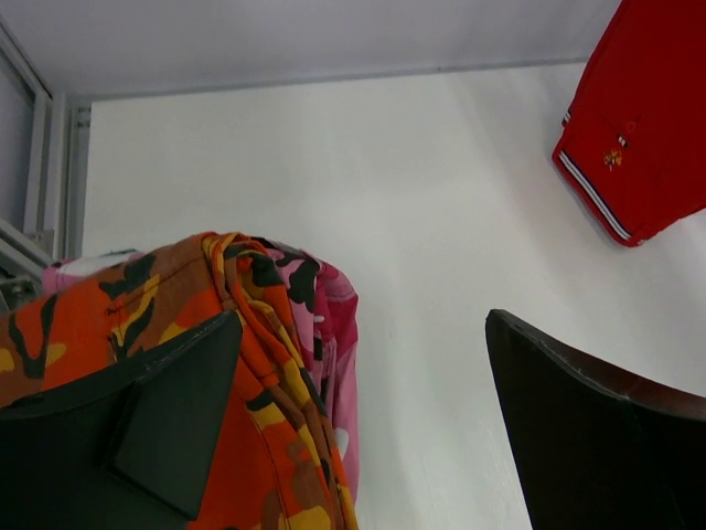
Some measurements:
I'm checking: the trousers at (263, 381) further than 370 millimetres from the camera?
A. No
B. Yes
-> A
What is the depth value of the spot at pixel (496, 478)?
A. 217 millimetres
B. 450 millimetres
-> B
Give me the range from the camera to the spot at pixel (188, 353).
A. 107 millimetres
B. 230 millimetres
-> A
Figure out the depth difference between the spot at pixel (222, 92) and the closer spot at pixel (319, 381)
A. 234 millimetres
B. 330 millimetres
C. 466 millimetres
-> B
